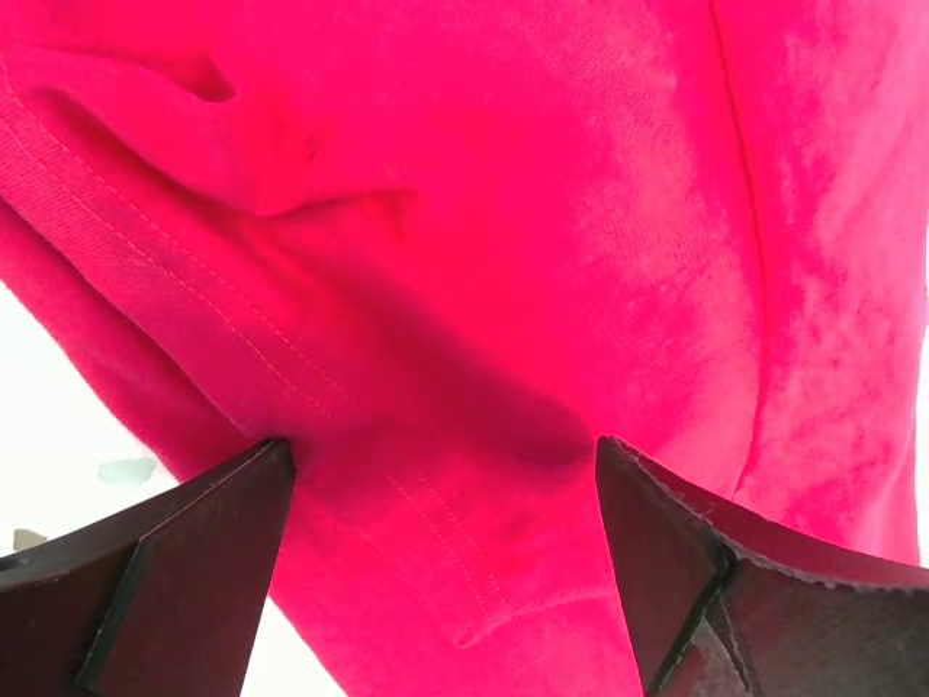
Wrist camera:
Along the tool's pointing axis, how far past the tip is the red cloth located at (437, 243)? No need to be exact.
2 cm along the approach axis.
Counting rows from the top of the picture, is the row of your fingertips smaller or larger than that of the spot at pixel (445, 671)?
The row number is smaller for the fingertips.
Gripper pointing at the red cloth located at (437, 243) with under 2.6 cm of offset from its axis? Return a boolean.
false
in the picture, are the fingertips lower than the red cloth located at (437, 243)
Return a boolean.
True.
